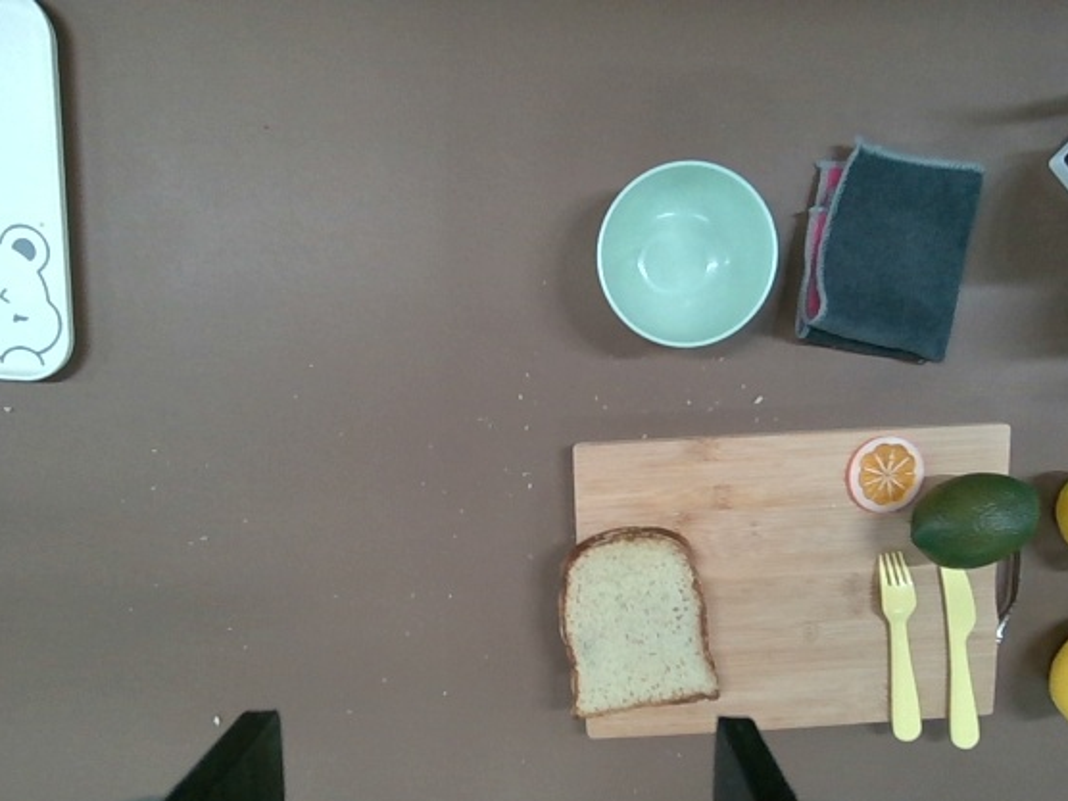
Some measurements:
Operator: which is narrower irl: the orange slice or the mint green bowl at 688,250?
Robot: The orange slice
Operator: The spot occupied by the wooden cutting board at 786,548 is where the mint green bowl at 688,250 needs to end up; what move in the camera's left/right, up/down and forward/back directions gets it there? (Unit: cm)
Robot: Right: 8.2 cm; down: 21.5 cm; forward: 4.1 cm
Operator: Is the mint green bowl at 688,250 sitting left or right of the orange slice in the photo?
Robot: Left
